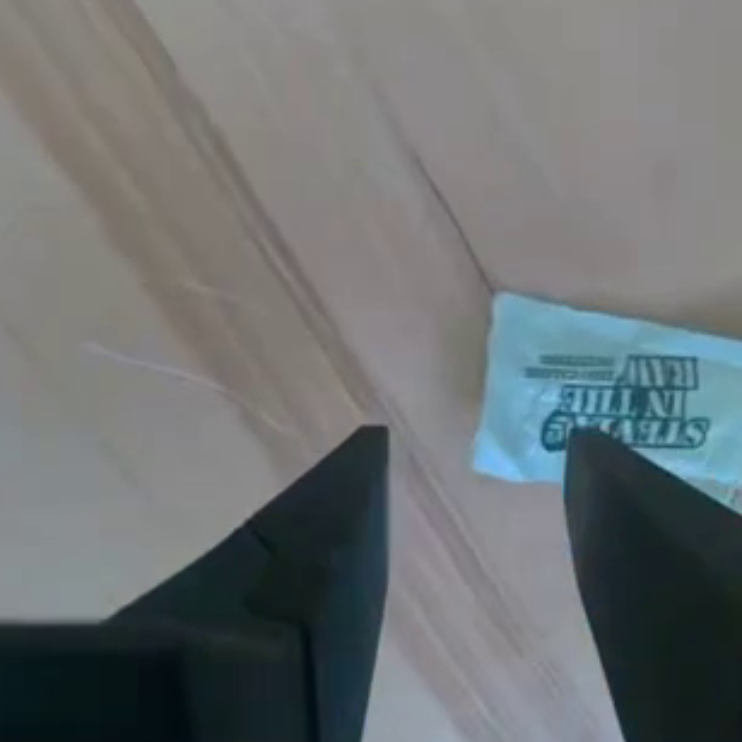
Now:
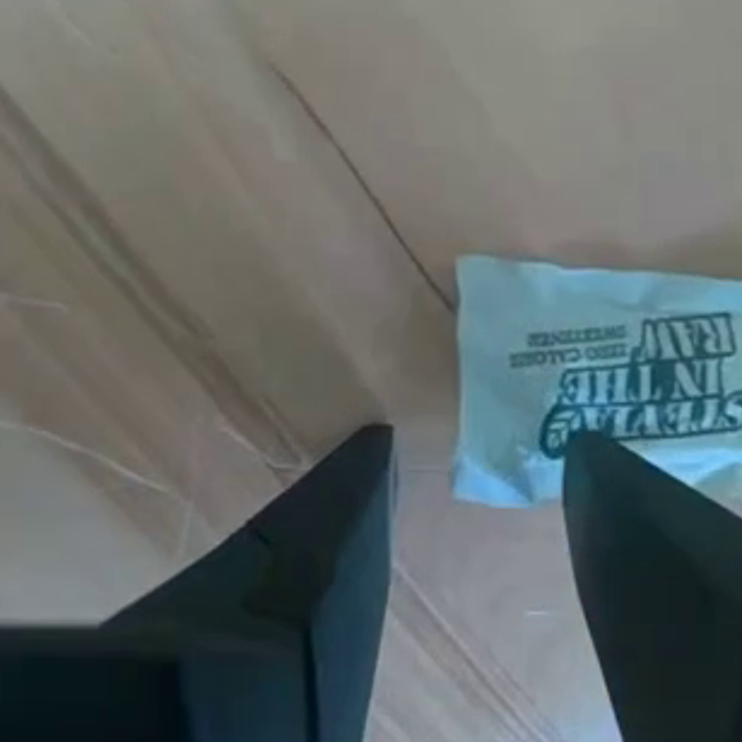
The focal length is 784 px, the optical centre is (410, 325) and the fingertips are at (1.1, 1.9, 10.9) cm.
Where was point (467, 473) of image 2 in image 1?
[484, 452]
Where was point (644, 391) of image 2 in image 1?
[623, 408]
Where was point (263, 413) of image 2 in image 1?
[371, 386]
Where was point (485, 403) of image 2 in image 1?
[502, 401]
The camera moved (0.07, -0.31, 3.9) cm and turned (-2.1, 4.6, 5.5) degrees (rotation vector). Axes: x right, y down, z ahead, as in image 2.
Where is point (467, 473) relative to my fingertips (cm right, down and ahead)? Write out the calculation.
Same point in image 1: (484, 452)
Lens distortion: small
Without the rotation = (484, 452) rotated by (2.1, -4.6, -5.5) degrees = (431, 418)
Disparity in y = 418 - 473 = -55 px
Pixels from centre = 418 - 325 = 93 px
Depth = (focal length * move down - pixels from centre * move ahead) / disparity = (784 * (-0.31) - 93 * 3.9) / (-55) = (-243.04 - 362.7) / (-55) = -605.74 / (-55) = 11.0 cm
Right of the camera = (x - centre x) * depth / focal length = (467 - 410) * 11.0 / 784 = 0.8 cm
Down from the camera = (y - centre y) * depth / focal length = (473 - 325) * 11.0 / 784 = 2.1 cm
From the fingertips = (right, down, depth) - fingertips = (0.8, 2.1, 11.0) - (1.1, 1.9, 10.9) = (-0.3, 0.2, 0.1) cm
Between the fingers? yes
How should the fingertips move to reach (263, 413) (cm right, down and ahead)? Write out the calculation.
Same point in image 1: (371, 386)
Lens distortion: small
Without the rotation = (371, 386) rotated by (2.1, -4.6, -5.5) degrees = (312, 364)
Disparity in x = 312 - 263 = 49 px
Pixels from centre = 312 - 410 = -98 px
Depth = (focal length * move right - pixels from centre * move ahead) / disparity = (784 * 0.07 - (-98) * 3.9) / 49 = (54.88 - (-382.2)) / 49 = 437.08 / 49 = 8.9 cm
Right of the camera = (x - centre x) * depth / focal length = (263 - 410) * 8.9 / 784 = -1.7 cm
Down from the camera = (y - centre y) * depth / focal length = (413 - 325) * 8.9 / 784 = 1.0 cm
From the fingertips = (right, down, depth) - fingertips = (-1.7, 1.0, 8.9) - (1.1, 1.9, 10.9) = (-2.8, -0.9, -2.0) cm
Between the fingers? maybe
